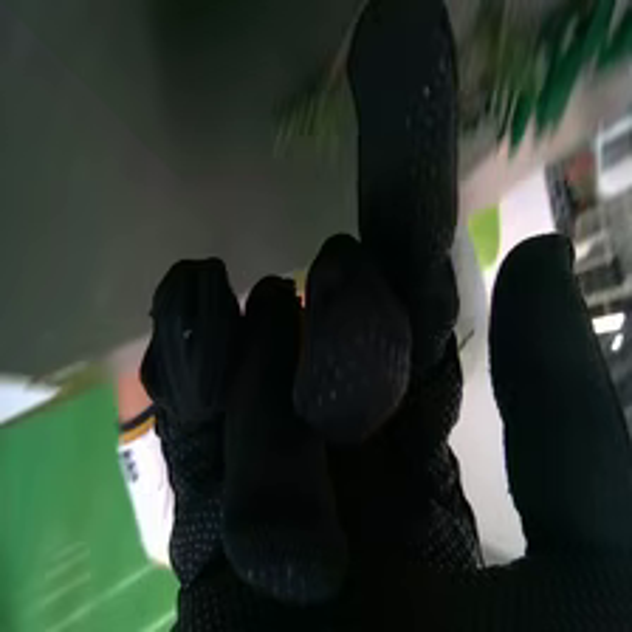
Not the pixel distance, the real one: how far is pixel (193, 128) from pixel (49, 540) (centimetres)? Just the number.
103.5
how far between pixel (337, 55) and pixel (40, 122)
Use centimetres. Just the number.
10.0
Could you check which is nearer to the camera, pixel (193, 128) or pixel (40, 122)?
pixel (40, 122)
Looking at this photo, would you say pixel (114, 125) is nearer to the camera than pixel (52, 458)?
yep
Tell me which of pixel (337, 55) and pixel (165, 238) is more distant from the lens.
pixel (165, 238)
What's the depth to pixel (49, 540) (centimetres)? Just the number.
82.9
